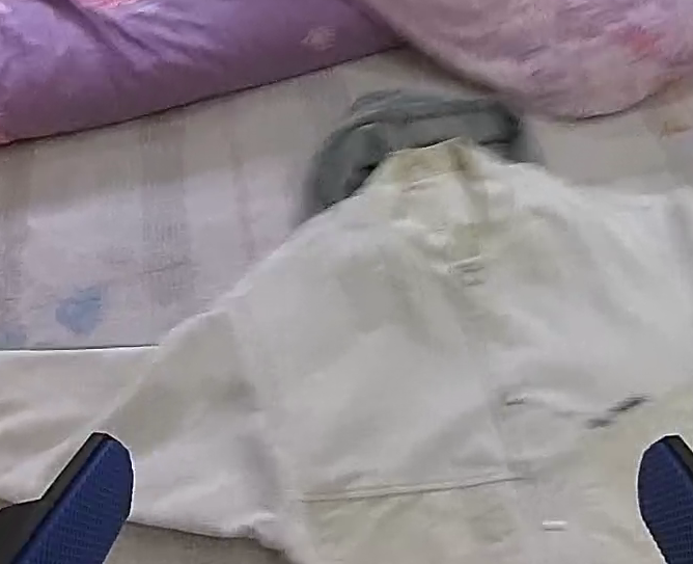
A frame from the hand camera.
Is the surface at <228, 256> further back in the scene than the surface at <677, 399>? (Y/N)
Y
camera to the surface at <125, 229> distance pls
around 0.698 metres
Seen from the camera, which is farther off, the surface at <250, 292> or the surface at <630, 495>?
the surface at <250, 292>
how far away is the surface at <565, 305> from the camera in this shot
around 0.611 metres
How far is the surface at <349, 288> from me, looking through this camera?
around 0.632 metres
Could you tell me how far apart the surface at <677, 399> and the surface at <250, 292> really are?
around 0.441 metres
